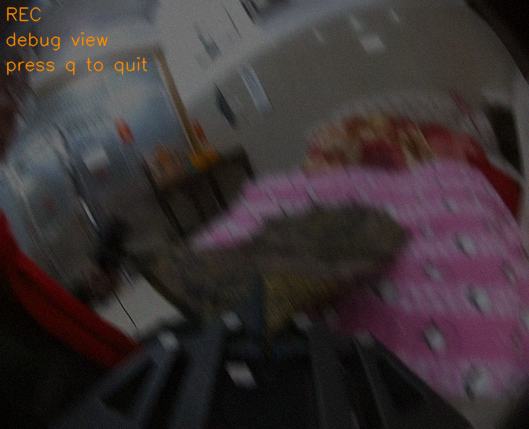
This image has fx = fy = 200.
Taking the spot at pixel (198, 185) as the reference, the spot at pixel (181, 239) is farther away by 60cm.
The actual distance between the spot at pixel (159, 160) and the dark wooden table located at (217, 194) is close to 98cm.
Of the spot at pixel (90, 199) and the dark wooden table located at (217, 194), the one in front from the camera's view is the spot at pixel (90, 199).
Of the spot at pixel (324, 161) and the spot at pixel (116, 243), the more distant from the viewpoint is the spot at pixel (324, 161).
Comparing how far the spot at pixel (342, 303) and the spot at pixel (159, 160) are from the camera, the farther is the spot at pixel (159, 160).
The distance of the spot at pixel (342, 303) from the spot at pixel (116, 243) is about 50cm.
